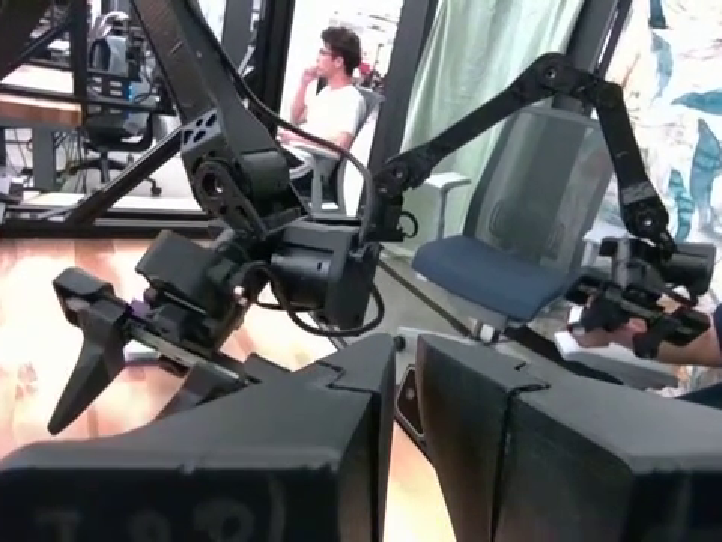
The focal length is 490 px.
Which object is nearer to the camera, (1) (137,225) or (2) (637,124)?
(1) (137,225)

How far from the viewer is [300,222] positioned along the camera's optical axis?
36.3 cm

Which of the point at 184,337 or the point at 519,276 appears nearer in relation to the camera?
the point at 184,337

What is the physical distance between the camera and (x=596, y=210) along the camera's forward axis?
1.79 meters

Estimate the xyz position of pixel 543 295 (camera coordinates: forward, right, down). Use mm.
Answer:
(1656, 626, 85)

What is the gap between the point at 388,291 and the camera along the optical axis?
8.827ft

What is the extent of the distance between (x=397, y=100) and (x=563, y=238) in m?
1.60

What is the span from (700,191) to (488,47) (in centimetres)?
134.3

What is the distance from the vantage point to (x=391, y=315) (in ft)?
8.02

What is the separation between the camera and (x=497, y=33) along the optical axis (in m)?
2.54

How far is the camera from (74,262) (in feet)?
1.81

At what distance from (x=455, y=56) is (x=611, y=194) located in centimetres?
141.4

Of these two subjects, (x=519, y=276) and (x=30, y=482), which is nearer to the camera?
(x=30, y=482)

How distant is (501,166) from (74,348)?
1.85 m

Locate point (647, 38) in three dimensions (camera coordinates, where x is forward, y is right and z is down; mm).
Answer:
(1802, 1076, -872)

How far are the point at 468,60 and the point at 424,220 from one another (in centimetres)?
119.2

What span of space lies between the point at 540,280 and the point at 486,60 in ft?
4.71

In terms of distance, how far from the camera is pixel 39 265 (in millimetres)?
529

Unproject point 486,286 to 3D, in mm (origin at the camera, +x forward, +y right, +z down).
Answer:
(1650, 427, 54)

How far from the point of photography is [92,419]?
34.4 centimetres

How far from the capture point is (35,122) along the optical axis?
1.44 m

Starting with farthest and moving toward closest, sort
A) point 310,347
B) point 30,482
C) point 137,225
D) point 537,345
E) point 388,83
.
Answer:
point 388,83 → point 537,345 → point 137,225 → point 310,347 → point 30,482

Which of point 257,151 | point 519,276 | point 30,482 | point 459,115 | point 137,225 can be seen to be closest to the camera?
point 30,482
